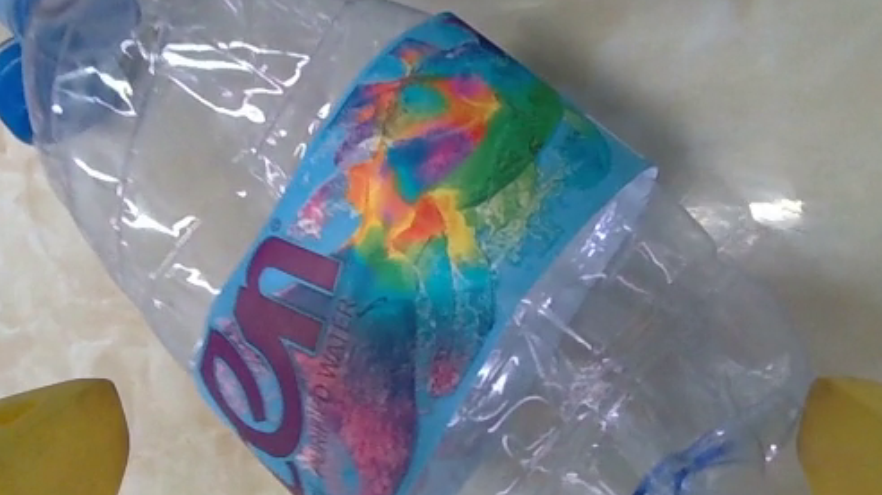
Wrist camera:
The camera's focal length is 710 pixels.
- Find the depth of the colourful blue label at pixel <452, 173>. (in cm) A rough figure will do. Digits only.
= 11
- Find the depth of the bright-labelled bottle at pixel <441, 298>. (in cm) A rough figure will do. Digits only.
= 10
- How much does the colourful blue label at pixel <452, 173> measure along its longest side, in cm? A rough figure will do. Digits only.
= 8
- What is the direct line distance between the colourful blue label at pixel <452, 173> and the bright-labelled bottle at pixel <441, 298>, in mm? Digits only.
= 19
